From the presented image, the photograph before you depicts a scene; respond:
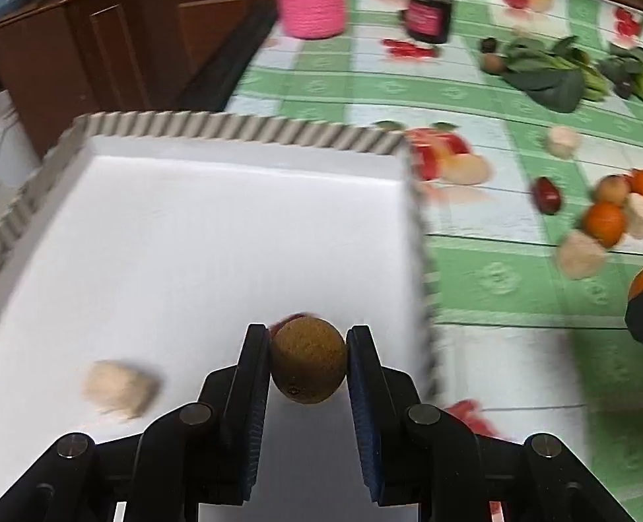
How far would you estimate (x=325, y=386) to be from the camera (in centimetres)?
11.4

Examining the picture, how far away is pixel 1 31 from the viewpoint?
89.7cm

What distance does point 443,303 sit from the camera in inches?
8.19

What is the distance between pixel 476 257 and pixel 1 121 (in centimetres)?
178.1

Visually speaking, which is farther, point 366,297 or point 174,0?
point 174,0

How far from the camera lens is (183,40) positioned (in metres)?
1.187

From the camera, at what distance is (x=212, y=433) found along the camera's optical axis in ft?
0.248

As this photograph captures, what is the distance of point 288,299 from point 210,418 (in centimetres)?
12.6

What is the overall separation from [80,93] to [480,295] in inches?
57.17

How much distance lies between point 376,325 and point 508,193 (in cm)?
14.4

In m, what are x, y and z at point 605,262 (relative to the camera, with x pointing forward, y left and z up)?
(0.222, -0.188, -0.003)

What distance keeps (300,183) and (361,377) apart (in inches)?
6.94

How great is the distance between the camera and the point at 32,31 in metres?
0.926

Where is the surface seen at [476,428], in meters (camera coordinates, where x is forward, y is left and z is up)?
(0.166, -0.071, -0.077)

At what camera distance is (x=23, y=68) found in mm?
1036

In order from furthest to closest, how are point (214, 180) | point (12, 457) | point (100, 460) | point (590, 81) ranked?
point (590, 81) > point (214, 180) > point (12, 457) > point (100, 460)

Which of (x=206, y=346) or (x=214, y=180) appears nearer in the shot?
(x=206, y=346)

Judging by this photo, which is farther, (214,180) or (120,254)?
(214,180)

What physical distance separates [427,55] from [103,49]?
120.1 centimetres

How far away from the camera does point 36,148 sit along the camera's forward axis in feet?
4.371

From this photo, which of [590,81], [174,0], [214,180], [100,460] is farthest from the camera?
[174,0]

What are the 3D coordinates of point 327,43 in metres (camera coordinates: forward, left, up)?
(0.414, -0.009, 0.246)

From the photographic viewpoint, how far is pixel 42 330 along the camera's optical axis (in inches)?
6.92
